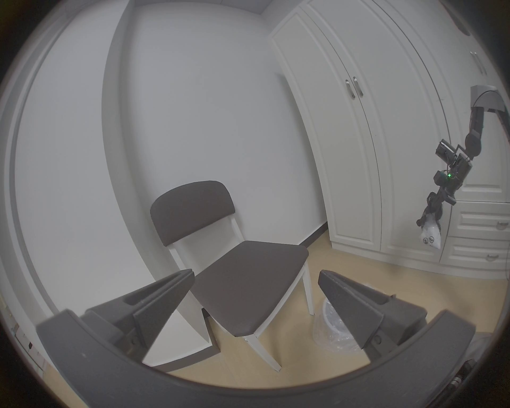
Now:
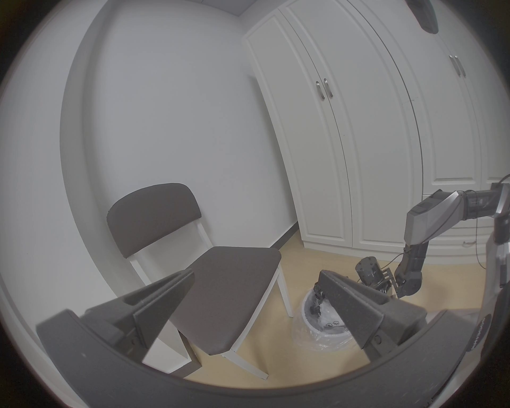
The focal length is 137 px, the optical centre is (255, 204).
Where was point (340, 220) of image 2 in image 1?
[370, 223]
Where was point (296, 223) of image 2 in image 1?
[325, 223]
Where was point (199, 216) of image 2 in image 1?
[233, 211]
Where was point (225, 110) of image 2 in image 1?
[256, 111]
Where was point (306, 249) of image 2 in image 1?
[334, 250]
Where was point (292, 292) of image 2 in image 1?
[316, 291]
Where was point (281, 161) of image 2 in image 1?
[312, 160]
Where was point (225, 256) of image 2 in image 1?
[255, 250]
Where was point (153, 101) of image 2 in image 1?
[188, 104]
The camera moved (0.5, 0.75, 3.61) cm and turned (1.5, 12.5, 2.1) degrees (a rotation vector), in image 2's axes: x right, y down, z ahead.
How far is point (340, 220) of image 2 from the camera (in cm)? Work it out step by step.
Match in image 1: (370, 223)
Lens distortion: too large to triangulate
Depth ≈ 78.7 cm
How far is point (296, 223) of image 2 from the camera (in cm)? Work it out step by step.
Match in image 1: (325, 223)
Lens distortion: too large to triangulate
Depth ≈ 142.5 cm
